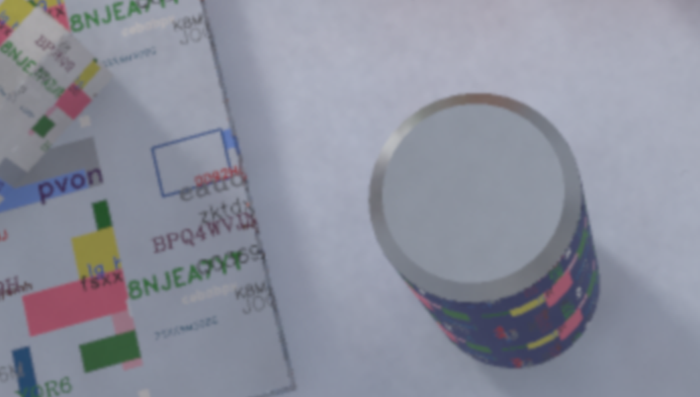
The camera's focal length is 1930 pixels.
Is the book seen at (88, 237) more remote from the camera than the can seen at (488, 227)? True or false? True
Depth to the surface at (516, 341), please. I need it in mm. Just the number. 539
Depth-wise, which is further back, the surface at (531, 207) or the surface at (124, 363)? surface at (124, 363)
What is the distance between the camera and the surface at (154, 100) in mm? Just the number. 625
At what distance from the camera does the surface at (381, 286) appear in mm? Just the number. 610
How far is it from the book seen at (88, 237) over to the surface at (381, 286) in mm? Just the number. 93
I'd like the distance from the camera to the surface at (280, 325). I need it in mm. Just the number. 612
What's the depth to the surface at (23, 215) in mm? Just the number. 624
